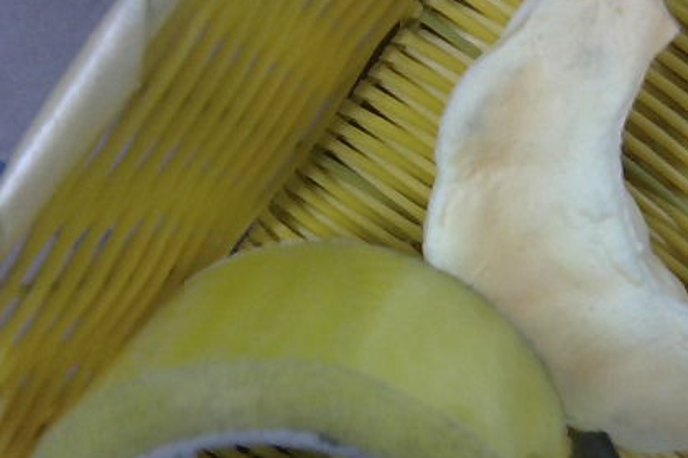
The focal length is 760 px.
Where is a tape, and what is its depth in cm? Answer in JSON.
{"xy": [353, 351], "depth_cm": 12.5}
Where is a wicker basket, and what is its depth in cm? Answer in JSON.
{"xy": [251, 102], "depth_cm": 16.4}
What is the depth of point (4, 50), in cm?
19.8
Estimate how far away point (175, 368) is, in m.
0.125
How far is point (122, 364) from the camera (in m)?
0.135
